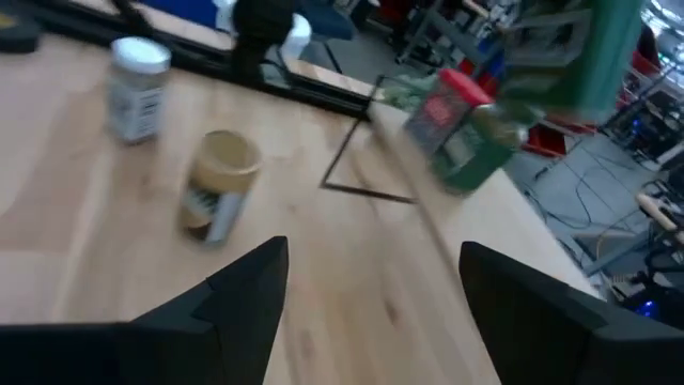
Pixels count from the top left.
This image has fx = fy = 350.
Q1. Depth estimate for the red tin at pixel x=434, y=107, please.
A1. Approx. 38 centimeters.

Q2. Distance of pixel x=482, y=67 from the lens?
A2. Approx. 332 centimeters.

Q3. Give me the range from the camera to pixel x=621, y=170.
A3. Approx. 383 centimeters.

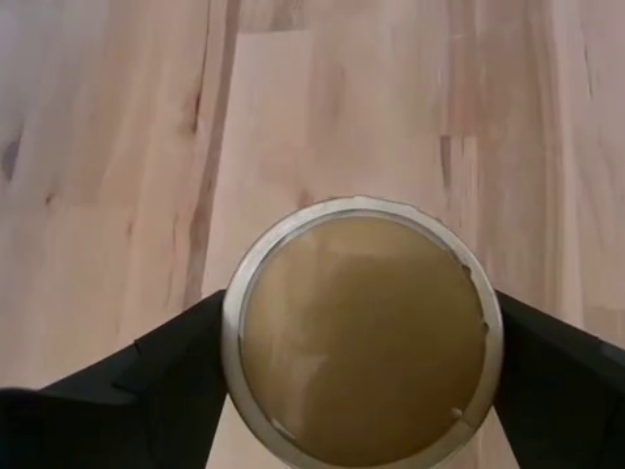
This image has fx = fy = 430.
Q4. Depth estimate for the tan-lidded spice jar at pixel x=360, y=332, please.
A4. Approx. 9 centimeters.

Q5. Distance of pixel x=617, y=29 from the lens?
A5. Approx. 21 centimeters.

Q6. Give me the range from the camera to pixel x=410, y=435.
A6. Approx. 8 centimeters.

